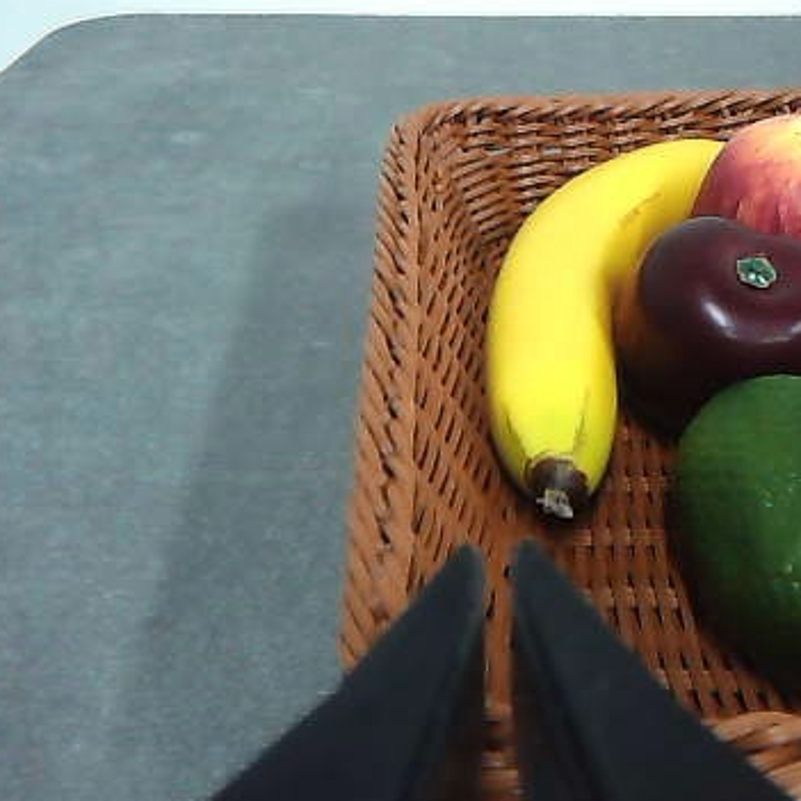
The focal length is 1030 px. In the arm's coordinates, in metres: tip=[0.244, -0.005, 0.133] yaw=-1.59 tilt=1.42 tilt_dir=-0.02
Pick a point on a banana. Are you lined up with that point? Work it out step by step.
Banana: at (562, 313)
Spot straight below the gripper: below the image
Error right in the image ≈ 0.017 m
Error up in the image ≈ 0.166 m
Image right, in the arm's axes = (cos(yaw), sin(yaw)) = (cos(-1.59), sin(-1.59)) = (-0.019, -1.000)
Image up, in the arm's axes = (-sin(yaw), cos(yaw)) = (1.000, -0.019)
Move = error right · image right + error up · image up = 0.017 · (-0.019, -1.000) + 0.166 · (1.000, -0.019) = (0.166, -0.020) m
Goal = tip + move = (0.244, -0.005) + (0.166, -0.020) = (0.410, -0.025) m
Length of the move = √(0.166² + (-0.020)²) = 0.167 m
Lined up (within 0.02 m)? 0.167 ≥ 0.02, so no
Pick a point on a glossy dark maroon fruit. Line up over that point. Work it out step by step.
Glossy dark maroon fruit: at (745, 300)
Spot straight below the gripper: below the image
Error right in the image ≈ 0.063 m
Error up in the image ≈ 0.145 m
Image right, in the arm's axes = (cos(yaw), sin(yaw)) = (cos(-1.59), sin(-1.59)) = (-0.019, -1.000)
Image up, in the arm's axes = (-sin(yaw), cos(yaw)) = (1.000, -0.019)
Move = error right · image right + error up · image up = 0.063 · (-0.019, -1.000) + 0.145 · (1.000, -0.019) = (0.144, -0.066) m
Goal = tip + move = (0.244, -0.005) + (0.144, -0.066) = (0.388, -0.071) m
Length of the move = √(0.144² + (-0.066)²) = 0.158 m
Lined up already (within 0.02 m)? 0.158 ≥ 0.02, so no
